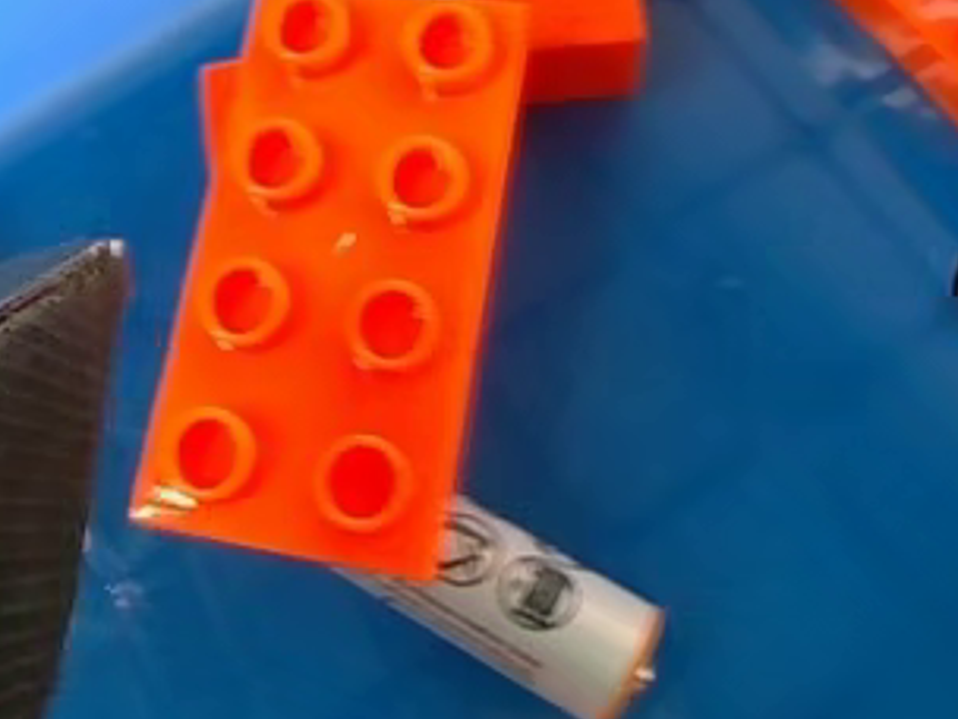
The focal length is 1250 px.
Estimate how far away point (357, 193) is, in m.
0.132
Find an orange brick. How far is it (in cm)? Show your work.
Position in the image: (332, 260)
Endpoints: (197, 245), (489, 294)
Span in the image = sqrt((489 - 197)**2 + (294 - 245)**2) = 296 px
Real span ~ 3.1 cm
Distance = focal length * real span / span in the image = 1250 * 3.1 / 296 = 13.1 cm
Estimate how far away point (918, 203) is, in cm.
14.8
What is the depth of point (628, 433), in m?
0.140
